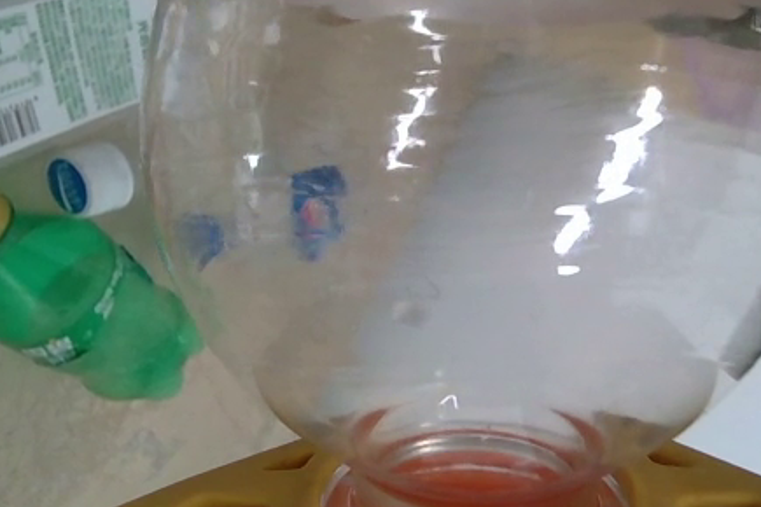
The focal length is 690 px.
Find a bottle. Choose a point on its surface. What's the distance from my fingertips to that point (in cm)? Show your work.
Where the fingertips would meet: at (476, 459), depth ≈ 9.4 cm
Bottle: at (53, 289), depth ≈ 28.0 cm
Forward = object depth − fingertip depth = 28.0 − 9.4 = 18.6 cm
Right of the fingertips ≈ -17.2 cm
Down from the fingertips ≈ -0.2 cm
Straight-line distance = √(forward² + right² + down²) = √(18.6² + (-17.2)² + (-0.2)²) = 25.3 cm
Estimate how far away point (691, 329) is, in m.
0.05
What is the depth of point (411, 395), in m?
0.05
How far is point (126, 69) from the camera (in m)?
0.29
